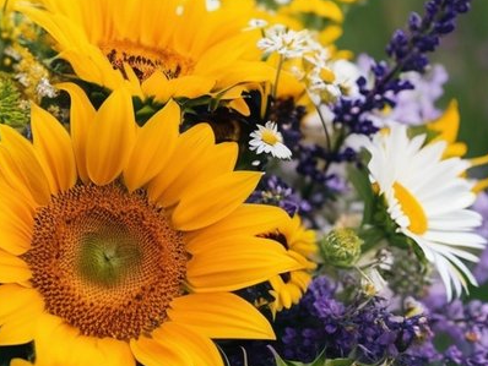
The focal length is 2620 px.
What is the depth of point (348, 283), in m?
0.997
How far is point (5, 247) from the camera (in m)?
0.937
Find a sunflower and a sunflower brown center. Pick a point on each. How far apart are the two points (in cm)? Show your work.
Sunflower: pixel (119, 240), depth ≈ 96.0 cm
Sunflower brown center: pixel (107, 261), depth ≈ 95.3 cm
Offset across the image ≈ 0.9 cm
Depth offset = 96.0 - 95.3 = 0.7 cm
Total distance = √(offset across the image² + depth offset²) = √(0.9² + 0.7²) = 1.1 cm
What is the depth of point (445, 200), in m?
1.017
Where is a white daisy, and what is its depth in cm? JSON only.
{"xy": [428, 201], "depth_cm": 101.8}
